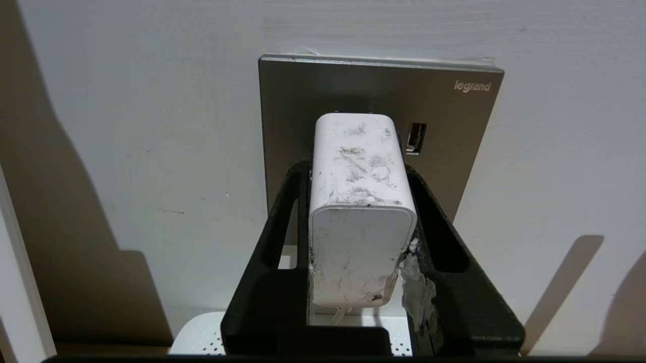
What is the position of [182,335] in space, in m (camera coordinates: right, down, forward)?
(-0.085, 0.089, 0.195)

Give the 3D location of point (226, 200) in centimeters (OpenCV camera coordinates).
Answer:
(-4.7, 0.7, 15.6)

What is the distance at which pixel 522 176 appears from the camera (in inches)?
5.76

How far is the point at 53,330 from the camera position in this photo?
0.720 feet

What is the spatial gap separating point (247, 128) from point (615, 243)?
192 millimetres

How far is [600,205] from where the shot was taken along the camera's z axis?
0.155 meters

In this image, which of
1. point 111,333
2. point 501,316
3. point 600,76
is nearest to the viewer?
point 501,316

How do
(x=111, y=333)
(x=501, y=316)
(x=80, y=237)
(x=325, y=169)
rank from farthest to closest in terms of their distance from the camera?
1. (x=111, y=333)
2. (x=80, y=237)
3. (x=325, y=169)
4. (x=501, y=316)

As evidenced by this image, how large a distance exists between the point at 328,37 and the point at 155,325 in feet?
0.688

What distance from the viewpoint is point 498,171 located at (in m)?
0.145

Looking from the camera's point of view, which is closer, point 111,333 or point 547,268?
point 547,268

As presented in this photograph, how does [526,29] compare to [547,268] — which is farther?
[547,268]

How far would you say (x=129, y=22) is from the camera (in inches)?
4.42

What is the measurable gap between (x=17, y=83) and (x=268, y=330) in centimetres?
14.0

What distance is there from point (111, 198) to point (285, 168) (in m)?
0.089

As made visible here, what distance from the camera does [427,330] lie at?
3.08 inches

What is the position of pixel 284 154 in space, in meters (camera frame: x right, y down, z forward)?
(-0.016, -0.013, 0.132)

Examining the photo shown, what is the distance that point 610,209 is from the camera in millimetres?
156

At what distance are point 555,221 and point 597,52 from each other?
81mm

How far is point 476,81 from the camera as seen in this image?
11.5 centimetres

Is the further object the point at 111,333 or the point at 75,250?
the point at 111,333

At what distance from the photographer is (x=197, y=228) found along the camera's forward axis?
0.166 meters

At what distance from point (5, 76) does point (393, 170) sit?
0.488 feet
